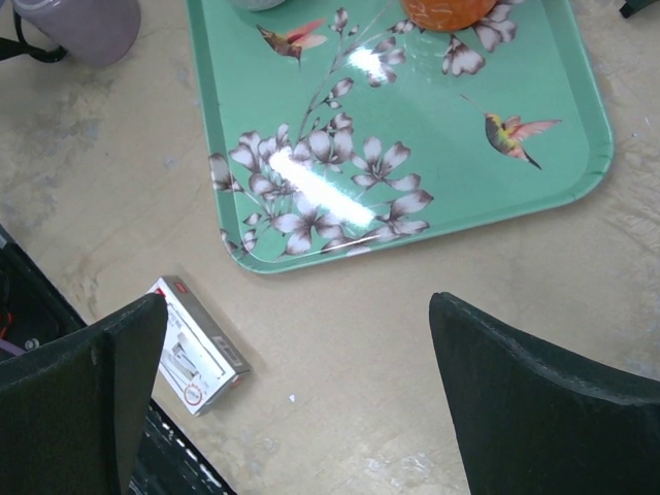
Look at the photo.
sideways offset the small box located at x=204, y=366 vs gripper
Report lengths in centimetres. For the small box located at x=204, y=366: 7.8 centimetres to the left.
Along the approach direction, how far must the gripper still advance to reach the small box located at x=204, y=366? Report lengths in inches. Around 3.0 inches forward.
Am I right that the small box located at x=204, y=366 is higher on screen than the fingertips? No.
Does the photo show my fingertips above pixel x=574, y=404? Yes.
